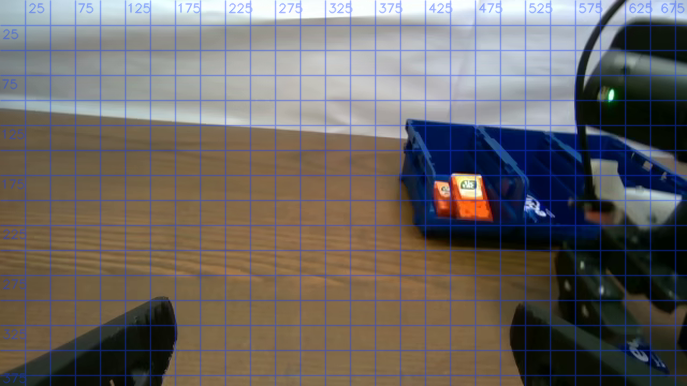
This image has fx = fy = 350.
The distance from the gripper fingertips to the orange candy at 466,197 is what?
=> 32.5 cm
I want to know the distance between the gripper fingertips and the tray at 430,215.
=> 27.9 cm
